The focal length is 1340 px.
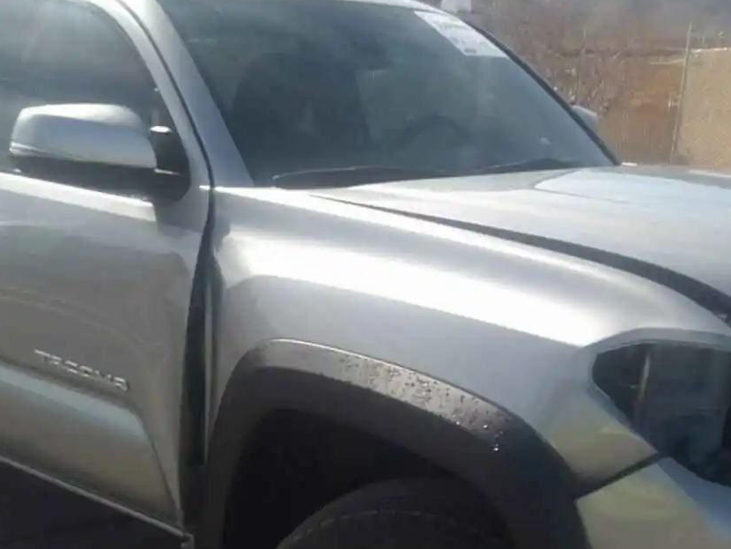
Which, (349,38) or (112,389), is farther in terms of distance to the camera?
(349,38)

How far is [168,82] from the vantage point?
334cm

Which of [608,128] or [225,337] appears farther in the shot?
[608,128]

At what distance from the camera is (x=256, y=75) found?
11.5ft

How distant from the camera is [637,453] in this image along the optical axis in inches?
90.8

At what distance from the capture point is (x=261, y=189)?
3096mm

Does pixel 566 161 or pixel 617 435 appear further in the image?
pixel 566 161

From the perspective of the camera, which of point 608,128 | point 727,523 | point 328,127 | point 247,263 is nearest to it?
point 727,523

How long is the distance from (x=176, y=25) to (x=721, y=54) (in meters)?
21.9

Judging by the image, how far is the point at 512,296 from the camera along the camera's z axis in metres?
2.52

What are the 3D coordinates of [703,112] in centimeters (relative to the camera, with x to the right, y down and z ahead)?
(604, -287, 2452)

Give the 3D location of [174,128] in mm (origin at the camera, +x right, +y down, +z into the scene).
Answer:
(-459, -349, 3249)

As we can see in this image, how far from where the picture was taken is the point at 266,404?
279 cm

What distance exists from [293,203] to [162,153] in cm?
39

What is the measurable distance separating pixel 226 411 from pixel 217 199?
51 centimetres

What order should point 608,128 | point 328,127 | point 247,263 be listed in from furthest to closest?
point 608,128 > point 328,127 > point 247,263

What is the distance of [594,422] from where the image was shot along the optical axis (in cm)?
234

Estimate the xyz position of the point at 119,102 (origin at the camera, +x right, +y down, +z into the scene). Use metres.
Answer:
(-0.64, -0.44, 3.49)

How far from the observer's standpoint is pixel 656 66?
2541 centimetres

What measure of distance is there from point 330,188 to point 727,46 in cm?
2342

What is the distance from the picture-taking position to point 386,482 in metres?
2.77

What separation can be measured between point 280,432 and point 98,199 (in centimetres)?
81

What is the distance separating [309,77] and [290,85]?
96 mm
